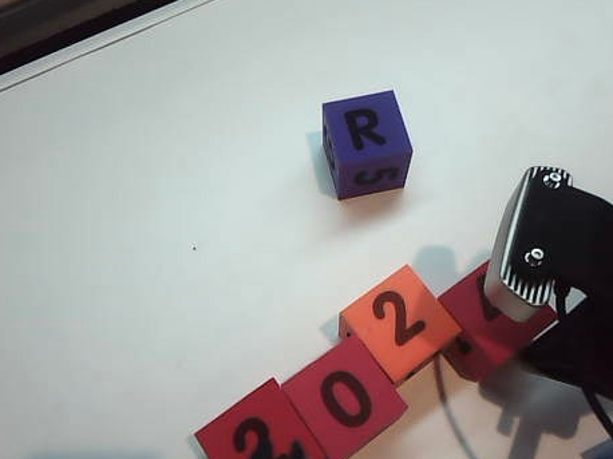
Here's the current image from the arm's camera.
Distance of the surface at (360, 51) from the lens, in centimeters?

48.9 centimeters

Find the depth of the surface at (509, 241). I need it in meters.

0.256 meters

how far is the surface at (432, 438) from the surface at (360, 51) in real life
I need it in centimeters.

29.9 centimeters

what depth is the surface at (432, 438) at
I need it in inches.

14.6 inches

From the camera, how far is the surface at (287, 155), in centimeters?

45.2 centimeters

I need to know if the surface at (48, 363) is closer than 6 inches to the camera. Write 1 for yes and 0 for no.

0

